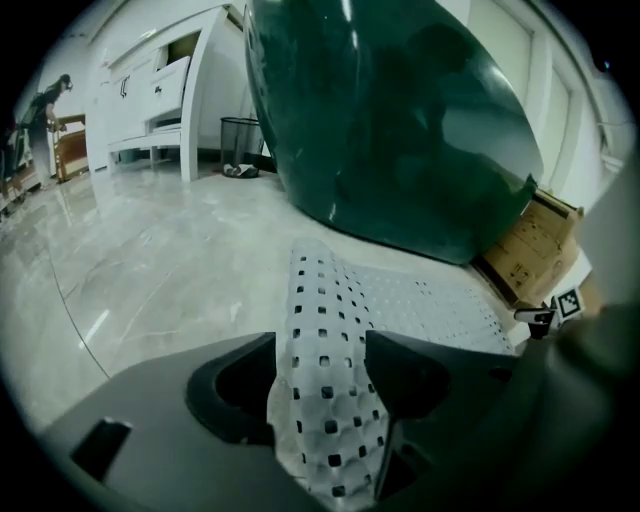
(1) Check whether the distance from the camera to pixel (219, 151) is below 20 inches.
Solution: no
(2) Which one is closer up, the black wastebasket at (237, 133) or pixel (362, 222)?
Solution: pixel (362, 222)
(3) Give me the depth of pixel (228, 337). [inches] Roughly is fine.
Solution: 5 inches
(4) Say whether pixel (194, 244) sits closer to the lens than pixel (270, 225) does.
Solution: yes
(5) Now find how far pixel (194, 244) is from the black wastebasket at (237, 133). [inches] Roughly is fine.
Solution: 26 inches
(6) What's the range from the camera to pixel (431, 250) in inches? Roughly is fine.
Solution: 16 inches
(7) How far off is pixel (270, 225) from pixel (296, 192) in inches? Roughly is fine.
Solution: 5 inches
(8) Pixel (296, 192) is less than 28 inches from camera, true?
Solution: yes
